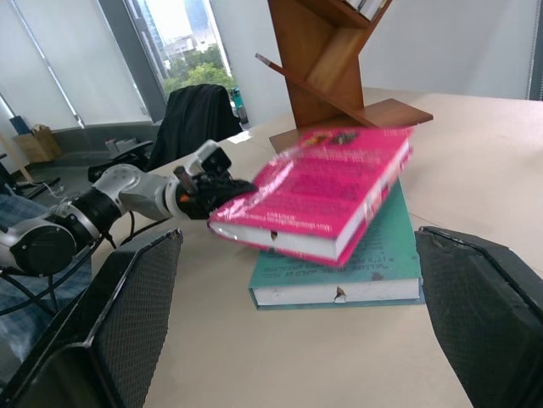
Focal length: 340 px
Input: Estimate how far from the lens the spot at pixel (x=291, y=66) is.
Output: It's roughly 68.4 cm from the lens.
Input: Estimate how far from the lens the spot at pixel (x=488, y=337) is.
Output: It's roughly 6.7 cm from the lens.
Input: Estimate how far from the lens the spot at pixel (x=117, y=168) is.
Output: It's roughly 46.6 cm from the lens.
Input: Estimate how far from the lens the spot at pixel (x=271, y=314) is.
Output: It's roughly 32.7 cm from the lens.
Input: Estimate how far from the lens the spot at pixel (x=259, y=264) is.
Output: It's roughly 35.0 cm from the lens.
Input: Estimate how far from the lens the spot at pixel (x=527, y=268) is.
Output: It's roughly 6.9 cm from the lens.
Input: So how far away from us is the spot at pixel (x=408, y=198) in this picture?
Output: That's 41.7 cm.
